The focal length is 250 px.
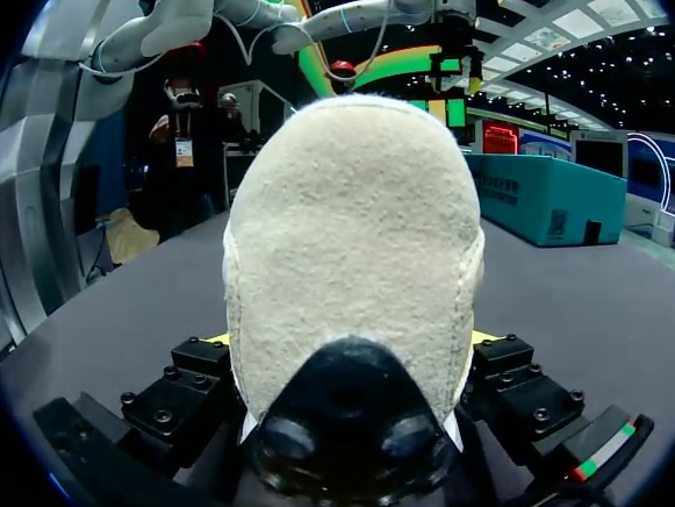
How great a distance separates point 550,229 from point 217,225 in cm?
59.3

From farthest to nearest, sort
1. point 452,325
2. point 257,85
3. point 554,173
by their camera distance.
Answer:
1. point 257,85
2. point 554,173
3. point 452,325

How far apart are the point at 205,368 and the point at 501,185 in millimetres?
506

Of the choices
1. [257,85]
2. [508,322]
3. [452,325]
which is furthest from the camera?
[257,85]

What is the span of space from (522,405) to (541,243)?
14.16 inches

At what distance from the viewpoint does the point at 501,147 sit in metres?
5.95

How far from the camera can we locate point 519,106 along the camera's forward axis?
552.0 cm

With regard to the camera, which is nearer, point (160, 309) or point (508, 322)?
point (508, 322)

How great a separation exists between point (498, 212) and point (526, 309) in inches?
12.39

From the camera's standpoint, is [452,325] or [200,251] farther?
[200,251]

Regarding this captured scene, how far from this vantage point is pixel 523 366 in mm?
60

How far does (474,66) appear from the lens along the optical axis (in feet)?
1.08

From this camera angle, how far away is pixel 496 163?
39.2 centimetres

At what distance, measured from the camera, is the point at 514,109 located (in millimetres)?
5626

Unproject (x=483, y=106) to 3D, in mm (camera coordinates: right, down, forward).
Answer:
(4768, -4789, 5968)

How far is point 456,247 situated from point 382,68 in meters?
8.39

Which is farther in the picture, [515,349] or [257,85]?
[257,85]

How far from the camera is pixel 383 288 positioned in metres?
0.06

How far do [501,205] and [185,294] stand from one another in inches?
20.24

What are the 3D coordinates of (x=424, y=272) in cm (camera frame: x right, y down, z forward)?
(2.1, 0.5, 5.6)

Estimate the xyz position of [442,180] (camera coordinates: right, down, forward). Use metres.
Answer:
(0.027, -0.019, 0.058)

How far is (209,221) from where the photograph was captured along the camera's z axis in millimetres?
482

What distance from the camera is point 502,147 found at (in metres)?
5.93
